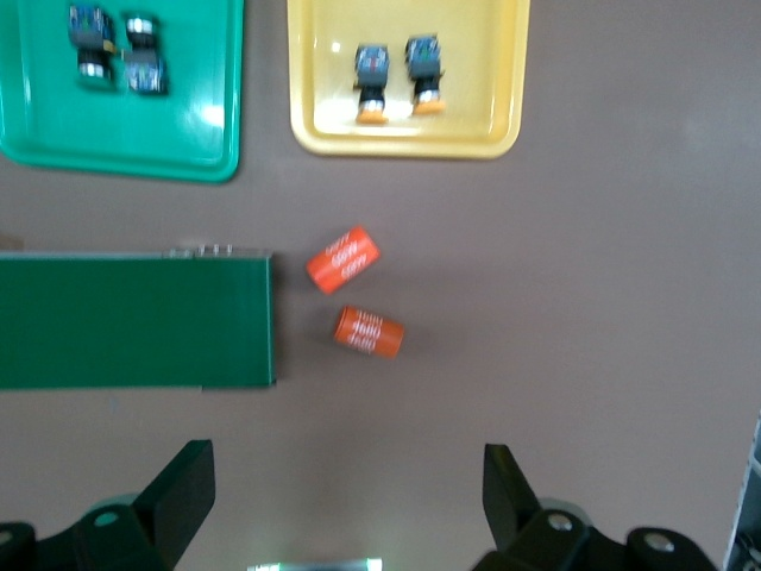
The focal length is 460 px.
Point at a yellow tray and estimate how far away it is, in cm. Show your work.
Position in the image: (482, 32)
Opposite edges: (290, 79), (522, 79)
Span in the image = 522 − 290 = 232 px
Actual span ≈ 26.5 cm
Distance = focal length × actual span ÷ span in the image = 460 × 26.5 ÷ 232 = 52.5 cm
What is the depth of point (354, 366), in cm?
60.9
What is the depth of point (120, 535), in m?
0.100
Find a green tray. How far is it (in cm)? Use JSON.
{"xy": [60, 124], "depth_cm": 51.1}
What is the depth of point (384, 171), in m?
0.560
